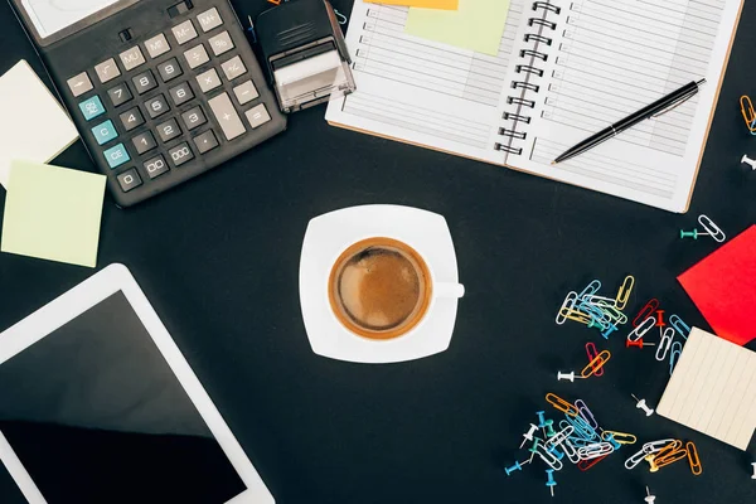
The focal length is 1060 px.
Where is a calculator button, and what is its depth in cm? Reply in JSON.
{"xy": [227, 116], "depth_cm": 79.2}
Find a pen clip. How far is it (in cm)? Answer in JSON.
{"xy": [679, 100], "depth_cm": 81.8}
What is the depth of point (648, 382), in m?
0.83
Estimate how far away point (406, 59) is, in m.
0.82
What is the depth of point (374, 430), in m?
0.82
